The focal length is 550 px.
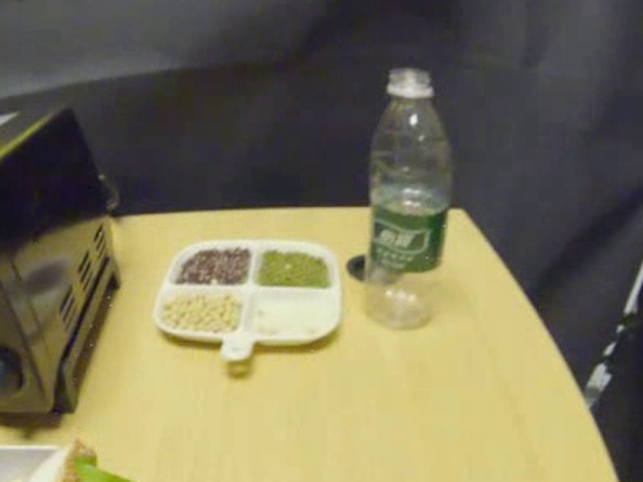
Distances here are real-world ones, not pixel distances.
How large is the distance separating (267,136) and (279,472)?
0.520 meters

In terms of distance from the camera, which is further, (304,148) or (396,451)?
(304,148)

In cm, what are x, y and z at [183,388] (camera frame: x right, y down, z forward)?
(-10.0, 12.3, 36.9)

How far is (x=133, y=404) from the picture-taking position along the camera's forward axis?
1.147 ft

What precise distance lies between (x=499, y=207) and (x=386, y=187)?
1.464 feet

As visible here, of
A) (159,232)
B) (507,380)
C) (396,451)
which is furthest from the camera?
(159,232)

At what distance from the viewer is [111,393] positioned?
1.172ft

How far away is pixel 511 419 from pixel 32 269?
1.165 feet

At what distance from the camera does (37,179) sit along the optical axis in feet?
1.090

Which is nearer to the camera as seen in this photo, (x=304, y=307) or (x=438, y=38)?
(x=304, y=307)

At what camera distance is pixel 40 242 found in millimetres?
326

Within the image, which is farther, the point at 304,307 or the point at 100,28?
the point at 100,28

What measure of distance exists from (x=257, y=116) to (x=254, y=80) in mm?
57

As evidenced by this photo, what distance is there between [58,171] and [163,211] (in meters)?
0.368

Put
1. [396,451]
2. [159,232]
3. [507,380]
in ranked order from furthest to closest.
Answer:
[159,232], [507,380], [396,451]

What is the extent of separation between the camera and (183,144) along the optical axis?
70.2 cm

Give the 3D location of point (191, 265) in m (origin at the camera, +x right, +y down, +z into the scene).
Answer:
(-0.127, 0.028, 0.511)

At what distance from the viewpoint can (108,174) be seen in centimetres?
70.5

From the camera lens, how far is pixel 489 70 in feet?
2.277

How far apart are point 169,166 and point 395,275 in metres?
0.414

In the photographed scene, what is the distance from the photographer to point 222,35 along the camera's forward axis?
64.6cm

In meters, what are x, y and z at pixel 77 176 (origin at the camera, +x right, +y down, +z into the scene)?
(-0.199, -0.068, 0.413)

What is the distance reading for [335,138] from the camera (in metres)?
0.721
